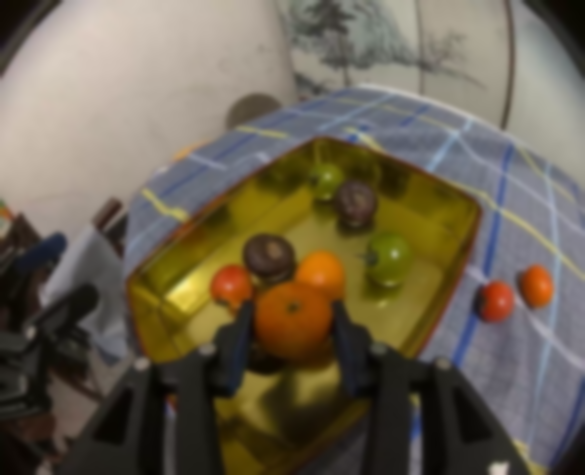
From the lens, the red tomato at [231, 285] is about 150 mm away.
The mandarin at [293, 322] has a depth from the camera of 95 mm.
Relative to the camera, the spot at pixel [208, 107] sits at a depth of 1226 mm.
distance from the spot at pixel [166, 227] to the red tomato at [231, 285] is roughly 102 mm
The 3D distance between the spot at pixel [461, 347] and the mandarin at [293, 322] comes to 125 mm.
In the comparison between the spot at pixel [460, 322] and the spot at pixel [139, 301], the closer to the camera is the spot at pixel [460, 322].
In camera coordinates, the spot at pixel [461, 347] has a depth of 112 mm.
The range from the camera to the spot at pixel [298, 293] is 104 mm.
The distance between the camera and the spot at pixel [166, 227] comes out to 193 mm.
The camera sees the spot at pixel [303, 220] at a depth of 211 mm.
